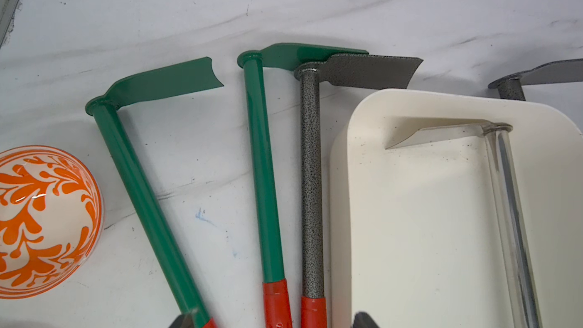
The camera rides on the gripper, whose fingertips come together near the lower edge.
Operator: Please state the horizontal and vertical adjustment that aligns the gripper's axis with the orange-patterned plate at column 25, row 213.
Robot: Left: 21.7 centimetres / down: 6.3 centimetres.
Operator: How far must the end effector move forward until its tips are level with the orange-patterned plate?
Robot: 14.9 centimetres.
